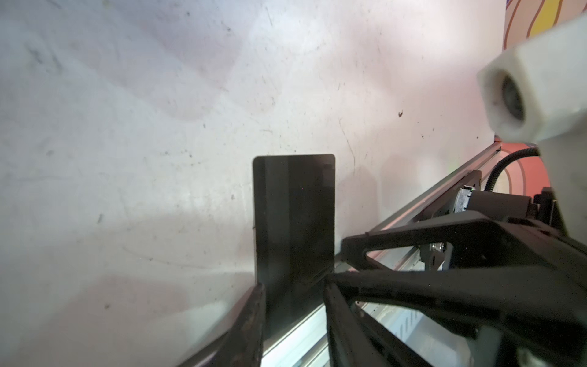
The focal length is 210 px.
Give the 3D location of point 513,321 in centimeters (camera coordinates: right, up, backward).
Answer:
(6.4, -3.9, -6.0)

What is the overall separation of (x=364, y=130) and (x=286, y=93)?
6.5cm

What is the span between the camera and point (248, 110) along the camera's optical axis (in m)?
0.086

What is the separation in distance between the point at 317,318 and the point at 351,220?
61mm

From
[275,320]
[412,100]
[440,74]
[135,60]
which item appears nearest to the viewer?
[135,60]

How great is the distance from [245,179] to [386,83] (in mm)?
124

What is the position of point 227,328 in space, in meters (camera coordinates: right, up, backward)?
(-0.030, -0.061, -0.090)

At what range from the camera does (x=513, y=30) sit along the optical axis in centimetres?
39.7

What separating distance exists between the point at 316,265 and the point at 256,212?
0.174 feet

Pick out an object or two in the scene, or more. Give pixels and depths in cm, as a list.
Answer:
- black credit card (293, 222): 10.7 cm

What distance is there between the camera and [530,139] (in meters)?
0.081

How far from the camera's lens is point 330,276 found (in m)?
0.098

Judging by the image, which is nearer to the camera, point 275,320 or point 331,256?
point 275,320

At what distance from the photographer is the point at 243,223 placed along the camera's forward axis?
0.294 ft

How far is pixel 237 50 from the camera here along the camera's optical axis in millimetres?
81

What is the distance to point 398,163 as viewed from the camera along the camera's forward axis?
0.559 ft

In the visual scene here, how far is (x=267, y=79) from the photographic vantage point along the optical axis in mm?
90

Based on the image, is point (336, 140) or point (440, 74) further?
point (440, 74)
